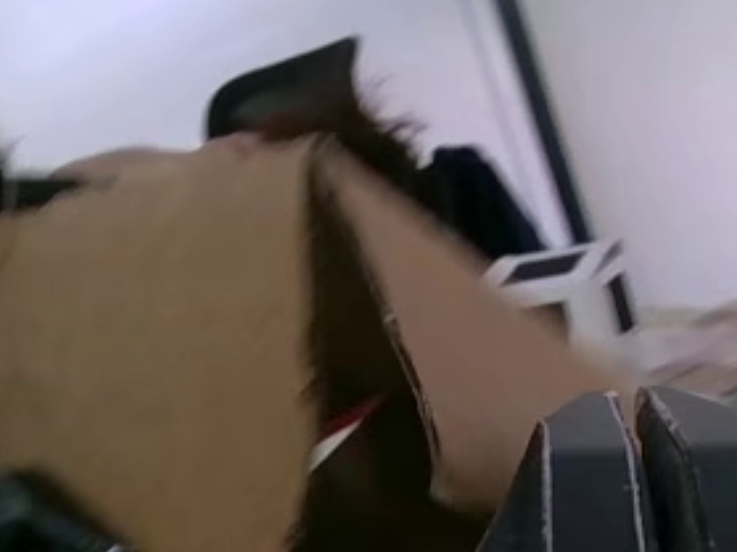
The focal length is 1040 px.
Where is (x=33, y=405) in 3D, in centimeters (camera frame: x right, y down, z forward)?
(-5.0, 2.0, 16.6)

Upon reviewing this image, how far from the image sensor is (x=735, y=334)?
0.66 metres

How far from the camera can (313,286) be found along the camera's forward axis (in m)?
0.10

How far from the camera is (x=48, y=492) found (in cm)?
16.2

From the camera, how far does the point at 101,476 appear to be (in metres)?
0.15

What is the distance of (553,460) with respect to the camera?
7.4 cm

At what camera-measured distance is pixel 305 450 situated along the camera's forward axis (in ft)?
0.34

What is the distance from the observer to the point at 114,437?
0.471 feet

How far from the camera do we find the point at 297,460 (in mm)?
105

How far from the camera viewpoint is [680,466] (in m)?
0.07
